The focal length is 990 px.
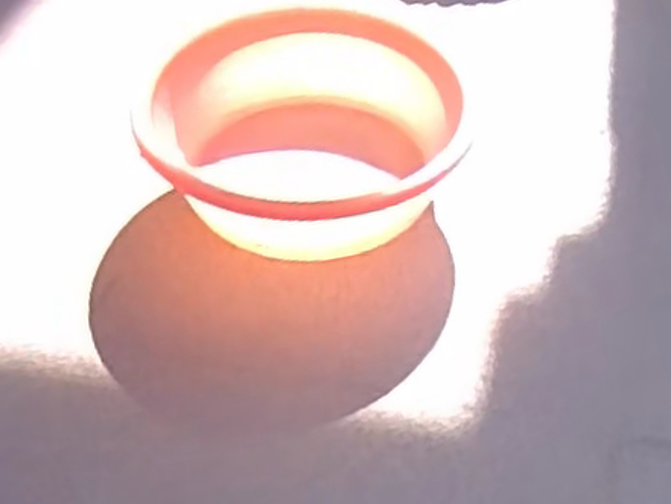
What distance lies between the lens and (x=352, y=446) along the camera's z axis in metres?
1.03

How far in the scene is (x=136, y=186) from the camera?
1.78 meters

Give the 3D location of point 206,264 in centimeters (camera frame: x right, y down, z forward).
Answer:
(-15.1, 1.4, 122.5)

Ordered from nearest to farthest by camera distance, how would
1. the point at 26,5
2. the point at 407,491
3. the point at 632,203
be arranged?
the point at 407,491
the point at 632,203
the point at 26,5

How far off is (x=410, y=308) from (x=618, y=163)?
0.38m

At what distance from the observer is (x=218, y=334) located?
1141mm

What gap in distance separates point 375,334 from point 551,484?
0.27m

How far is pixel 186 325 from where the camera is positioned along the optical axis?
1.15m

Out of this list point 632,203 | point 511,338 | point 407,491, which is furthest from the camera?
point 632,203

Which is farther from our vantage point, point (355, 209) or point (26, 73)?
point (26, 73)

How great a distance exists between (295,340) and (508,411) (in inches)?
10.02

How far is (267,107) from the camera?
1.31 meters

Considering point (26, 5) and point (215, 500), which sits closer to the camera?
point (215, 500)

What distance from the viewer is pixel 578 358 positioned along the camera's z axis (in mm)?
1075

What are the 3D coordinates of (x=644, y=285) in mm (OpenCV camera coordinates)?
(363, 40, 1138)

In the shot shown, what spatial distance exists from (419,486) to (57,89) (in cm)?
98.9

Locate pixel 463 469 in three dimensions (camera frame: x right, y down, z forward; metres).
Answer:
(0.129, 0.220, 1.003)

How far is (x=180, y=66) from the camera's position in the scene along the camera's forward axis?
4.159ft

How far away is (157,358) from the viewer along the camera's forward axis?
3.634 ft

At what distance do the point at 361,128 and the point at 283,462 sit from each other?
475mm

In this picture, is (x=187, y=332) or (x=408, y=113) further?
(x=408, y=113)

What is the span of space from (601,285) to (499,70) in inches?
19.32

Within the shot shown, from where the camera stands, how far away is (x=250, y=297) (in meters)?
1.19
